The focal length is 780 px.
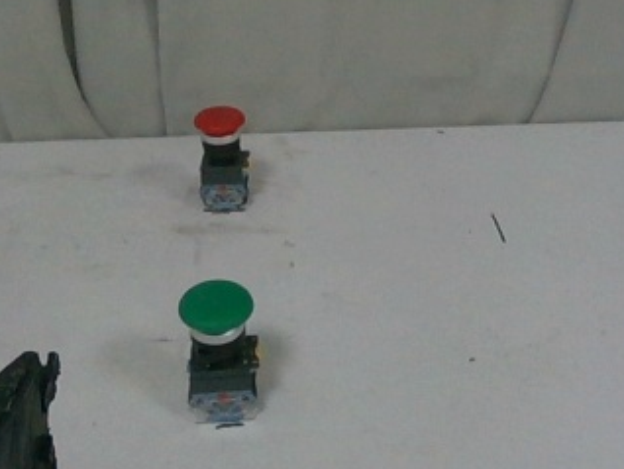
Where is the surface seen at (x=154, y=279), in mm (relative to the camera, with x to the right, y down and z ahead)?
(-110, 31, 541)

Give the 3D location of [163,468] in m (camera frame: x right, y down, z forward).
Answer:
(-0.077, 0.121, 0.411)

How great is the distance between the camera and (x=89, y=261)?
1.823 feet

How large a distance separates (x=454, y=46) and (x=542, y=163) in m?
0.125

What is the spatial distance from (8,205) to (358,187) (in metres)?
0.283

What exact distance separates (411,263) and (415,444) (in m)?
0.160

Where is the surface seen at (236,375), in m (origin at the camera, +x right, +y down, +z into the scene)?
(-0.039, 0.073, 0.409)

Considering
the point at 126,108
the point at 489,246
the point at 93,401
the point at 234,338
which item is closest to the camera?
the point at 234,338

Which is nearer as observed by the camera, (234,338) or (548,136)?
(234,338)

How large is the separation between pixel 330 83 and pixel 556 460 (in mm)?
378

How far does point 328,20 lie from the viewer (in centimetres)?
63.6

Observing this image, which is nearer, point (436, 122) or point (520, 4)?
point (520, 4)

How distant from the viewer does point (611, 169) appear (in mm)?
662

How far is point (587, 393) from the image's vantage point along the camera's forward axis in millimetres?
457

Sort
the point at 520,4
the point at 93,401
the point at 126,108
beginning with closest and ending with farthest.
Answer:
1. the point at 93,401
2. the point at 520,4
3. the point at 126,108

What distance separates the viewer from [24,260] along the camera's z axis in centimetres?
55.8

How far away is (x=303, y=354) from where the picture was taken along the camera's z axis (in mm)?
481

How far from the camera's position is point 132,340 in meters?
0.490

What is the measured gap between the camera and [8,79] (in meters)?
0.650

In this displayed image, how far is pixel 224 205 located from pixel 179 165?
8.7 cm

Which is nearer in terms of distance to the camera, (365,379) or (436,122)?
(365,379)

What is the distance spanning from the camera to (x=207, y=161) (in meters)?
0.586

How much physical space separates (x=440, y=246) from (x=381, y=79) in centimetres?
18.3
